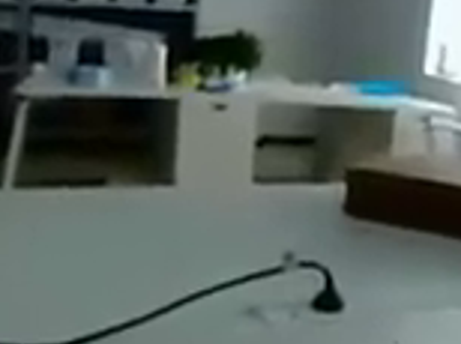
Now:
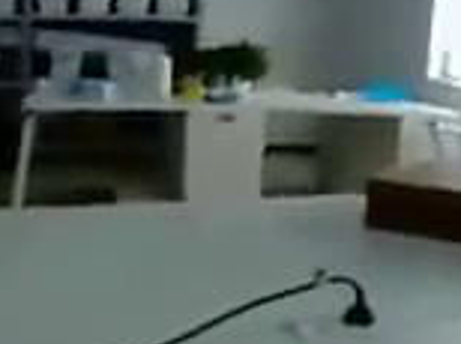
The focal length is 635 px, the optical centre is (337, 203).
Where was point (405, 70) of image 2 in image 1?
[402, 64]
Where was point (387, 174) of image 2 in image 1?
[371, 164]
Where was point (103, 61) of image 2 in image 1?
[99, 48]
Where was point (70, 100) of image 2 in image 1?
[65, 86]
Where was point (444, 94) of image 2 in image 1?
[439, 89]
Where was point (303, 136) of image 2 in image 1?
[299, 127]
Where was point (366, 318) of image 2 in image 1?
[335, 305]
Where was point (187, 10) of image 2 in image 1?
out of view
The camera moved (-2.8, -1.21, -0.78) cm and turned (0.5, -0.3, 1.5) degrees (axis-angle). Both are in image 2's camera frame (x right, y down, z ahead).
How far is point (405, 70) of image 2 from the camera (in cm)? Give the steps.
Same point in image 1: (402, 64)
Lens distortion: small
Corrected for the turn = (402, 64) rotated by (-0.5, 0.3, -1.5) degrees = (402, 68)
Shift in x = 402 - 405 = -3 px, too small to triangulate
Depth by eye ≈ 516.1 cm
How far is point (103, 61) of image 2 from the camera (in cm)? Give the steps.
Same point in image 1: (99, 48)
Lens distortion: too large to triangulate
Depth by eye ≈ 519.0 cm
